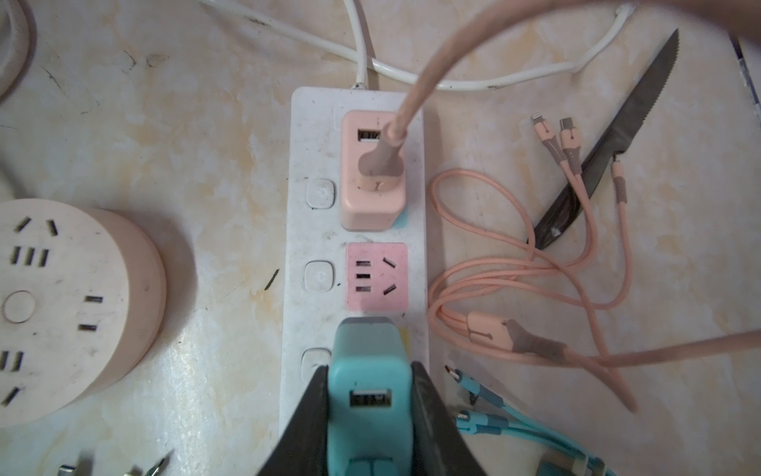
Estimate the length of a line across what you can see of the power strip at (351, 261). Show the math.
Real span ≈ 7.7 cm
Edge pixels: (285, 259), (426, 265)
Span in the image = sqrt((426 - 285)^2 + (265 - 259)^2) = 141 px
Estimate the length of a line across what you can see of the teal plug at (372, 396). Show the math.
Real span ≈ 2.4 cm
Edge pixels: (329, 396), (410, 396)
Span in the image = 410 - 329 = 81 px
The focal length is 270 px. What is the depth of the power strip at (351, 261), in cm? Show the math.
Distance from the camera = focal length * real span / span in the image = 270 * 7.7 / 141 = 14.7 cm
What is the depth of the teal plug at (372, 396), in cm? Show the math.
Distance from the camera = focal length * real span / span in the image = 270 * 2.4 / 81 = 8.0 cm
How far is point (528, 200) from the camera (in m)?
0.191
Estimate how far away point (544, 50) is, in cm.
20.7
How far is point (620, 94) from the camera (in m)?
0.209
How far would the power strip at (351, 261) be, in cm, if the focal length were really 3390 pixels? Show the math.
Distance from the camera = focal length * real span / span in the image = 3390 * 7.7 / 141 = 185.1 cm
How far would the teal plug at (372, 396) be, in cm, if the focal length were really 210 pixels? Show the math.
Distance from the camera = focal length * real span / span in the image = 210 * 2.4 / 81 = 6.2 cm
